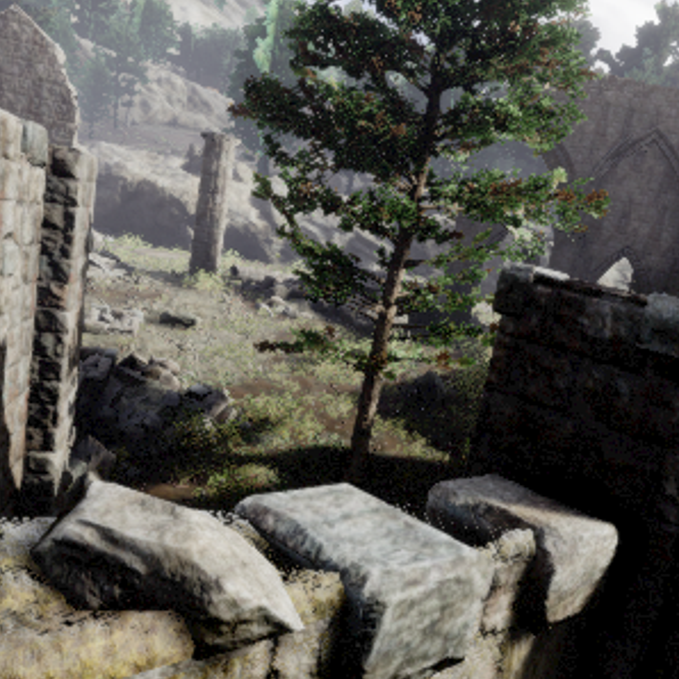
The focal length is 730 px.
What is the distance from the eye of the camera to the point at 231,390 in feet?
58.4

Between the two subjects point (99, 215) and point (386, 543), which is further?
point (99, 215)

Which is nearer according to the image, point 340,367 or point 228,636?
point 228,636

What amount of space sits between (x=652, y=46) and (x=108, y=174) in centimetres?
3109

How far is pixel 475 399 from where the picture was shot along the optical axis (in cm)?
1947

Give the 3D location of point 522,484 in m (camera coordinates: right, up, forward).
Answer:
(1.06, -0.84, 4.03)

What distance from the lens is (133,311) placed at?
21.3 m

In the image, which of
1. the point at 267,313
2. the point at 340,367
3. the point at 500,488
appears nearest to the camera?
the point at 500,488

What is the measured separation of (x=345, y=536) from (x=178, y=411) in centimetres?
1364

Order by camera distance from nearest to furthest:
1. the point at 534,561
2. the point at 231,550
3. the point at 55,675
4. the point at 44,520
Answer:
1. the point at 55,675
2. the point at 231,550
3. the point at 44,520
4. the point at 534,561

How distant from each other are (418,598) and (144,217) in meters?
38.5

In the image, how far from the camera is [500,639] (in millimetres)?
3038

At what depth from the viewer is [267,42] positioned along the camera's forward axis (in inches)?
1648

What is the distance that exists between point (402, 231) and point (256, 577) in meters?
12.2

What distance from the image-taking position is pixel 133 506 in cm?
207

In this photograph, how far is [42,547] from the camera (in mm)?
1974

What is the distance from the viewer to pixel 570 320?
12.7ft

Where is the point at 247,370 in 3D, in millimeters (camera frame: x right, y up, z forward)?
(-2298, -868, 19111)

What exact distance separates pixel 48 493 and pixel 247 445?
5.27 m

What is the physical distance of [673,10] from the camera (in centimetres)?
4460

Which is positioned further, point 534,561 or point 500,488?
point 500,488

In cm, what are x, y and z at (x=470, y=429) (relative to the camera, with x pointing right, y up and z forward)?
(327, -226, 1761)

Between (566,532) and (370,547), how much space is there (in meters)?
1.19
